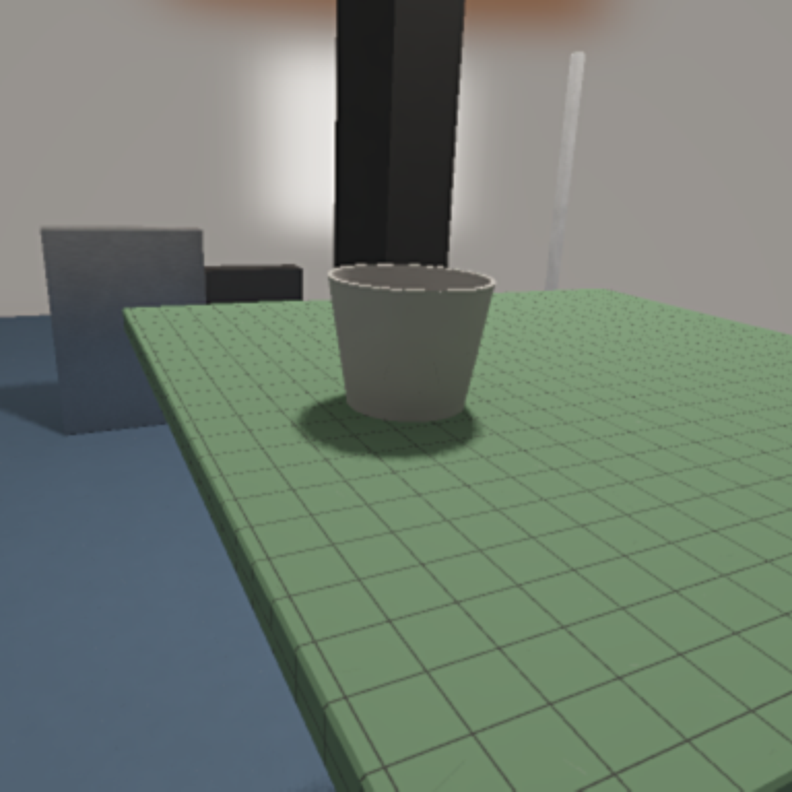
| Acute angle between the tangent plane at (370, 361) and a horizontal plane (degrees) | 80 |
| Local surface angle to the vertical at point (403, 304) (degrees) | 9 |
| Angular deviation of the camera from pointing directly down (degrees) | 71 |
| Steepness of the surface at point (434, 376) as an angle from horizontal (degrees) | 80 |
